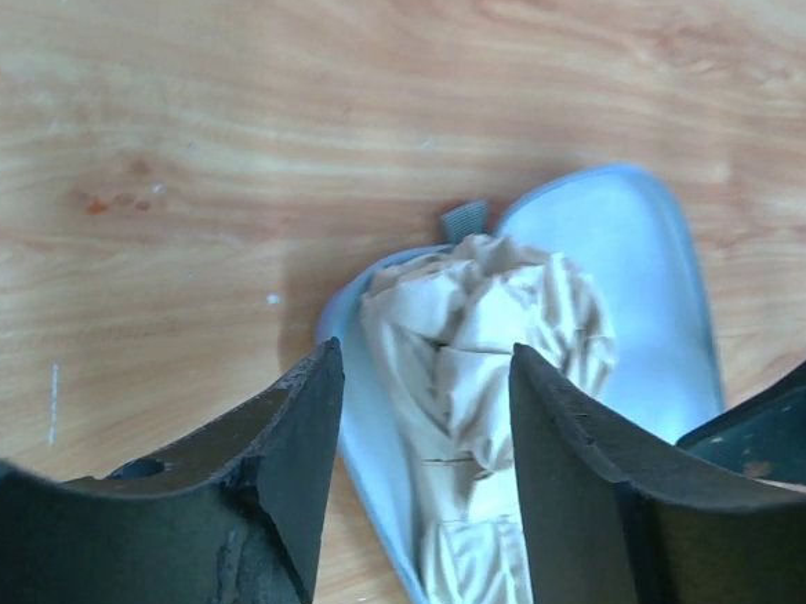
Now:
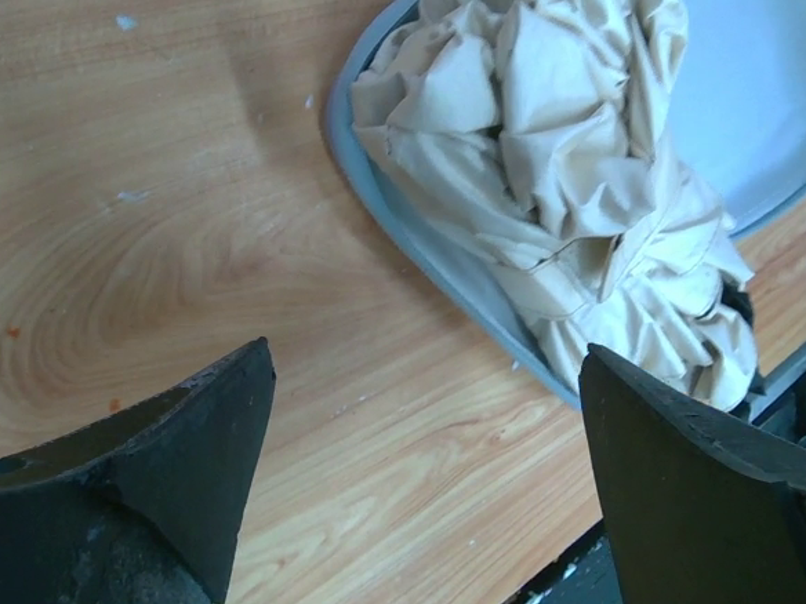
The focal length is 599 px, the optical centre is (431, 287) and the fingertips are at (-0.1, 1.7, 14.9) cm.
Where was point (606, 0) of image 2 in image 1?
[565, 312]
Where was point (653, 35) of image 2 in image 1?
[587, 351]
